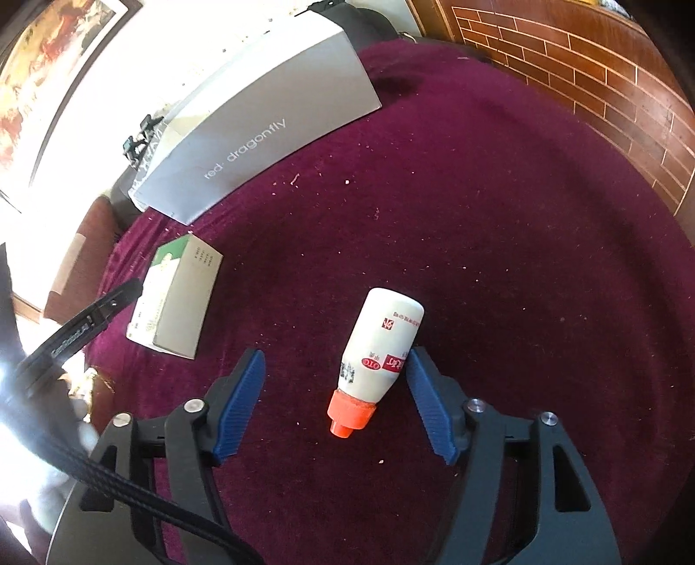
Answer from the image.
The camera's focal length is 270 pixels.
Prompt: I'd like to know the width of the bottle at pixel (380, 348). Tell me briefly.
Response: Looks like 2.5 centimeters.

Prompt: From the camera, how far is the bottle at pixel (380, 348)? Tell me briefly.
Response: The depth is 10.0 centimeters.

Prompt: Need depth of the cloth at pixel (500, 261) from the camera. Tell me briefly.
Response: Maybe 10.9 centimeters.

